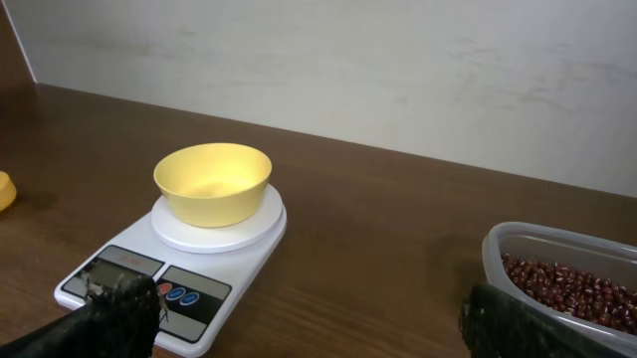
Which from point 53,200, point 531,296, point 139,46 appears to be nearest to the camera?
point 531,296

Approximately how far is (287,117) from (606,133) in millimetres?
538

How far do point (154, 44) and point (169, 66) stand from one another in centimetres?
5.3

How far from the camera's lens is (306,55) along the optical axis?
59.6 centimetres

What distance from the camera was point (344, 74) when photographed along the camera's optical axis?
58.7 centimetres

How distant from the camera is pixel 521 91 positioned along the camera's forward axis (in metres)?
0.507

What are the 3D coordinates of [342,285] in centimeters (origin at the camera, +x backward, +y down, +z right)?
(-32.2, 10.7, 2.7)

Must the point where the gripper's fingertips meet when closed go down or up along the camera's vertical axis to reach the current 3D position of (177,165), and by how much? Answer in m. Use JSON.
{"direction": "up", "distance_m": 0.049}

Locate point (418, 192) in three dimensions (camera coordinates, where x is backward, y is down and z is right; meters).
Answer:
(-0.491, 0.021, 0.156)

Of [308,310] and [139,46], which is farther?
[139,46]

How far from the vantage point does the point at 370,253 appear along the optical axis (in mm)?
367

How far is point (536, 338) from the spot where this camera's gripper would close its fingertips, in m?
0.054

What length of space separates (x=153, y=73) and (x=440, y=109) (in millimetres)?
620

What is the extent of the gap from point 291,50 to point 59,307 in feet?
1.671

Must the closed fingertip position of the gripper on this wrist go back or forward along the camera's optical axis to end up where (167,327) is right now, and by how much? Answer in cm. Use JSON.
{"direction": "forward", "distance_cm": 15.9}

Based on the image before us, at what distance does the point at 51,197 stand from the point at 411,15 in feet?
1.915

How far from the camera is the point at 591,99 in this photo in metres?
0.481

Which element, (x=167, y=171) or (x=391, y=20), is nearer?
(x=167, y=171)

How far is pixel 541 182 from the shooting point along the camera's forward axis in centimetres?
54.5

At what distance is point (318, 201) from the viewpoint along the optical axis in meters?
0.454

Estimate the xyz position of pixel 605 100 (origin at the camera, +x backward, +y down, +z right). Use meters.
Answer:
(-0.476, -0.115, 0.431)

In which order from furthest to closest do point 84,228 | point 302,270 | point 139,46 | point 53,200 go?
point 139,46 → point 53,200 → point 84,228 → point 302,270

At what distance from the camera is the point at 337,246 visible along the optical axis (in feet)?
1.228

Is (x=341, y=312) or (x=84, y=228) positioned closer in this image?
(x=341, y=312)

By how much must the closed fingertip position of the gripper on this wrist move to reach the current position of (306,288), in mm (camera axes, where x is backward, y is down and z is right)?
(-222, 74, -9)

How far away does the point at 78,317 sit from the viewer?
67 millimetres

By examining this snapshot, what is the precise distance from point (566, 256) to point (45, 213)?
0.572 meters
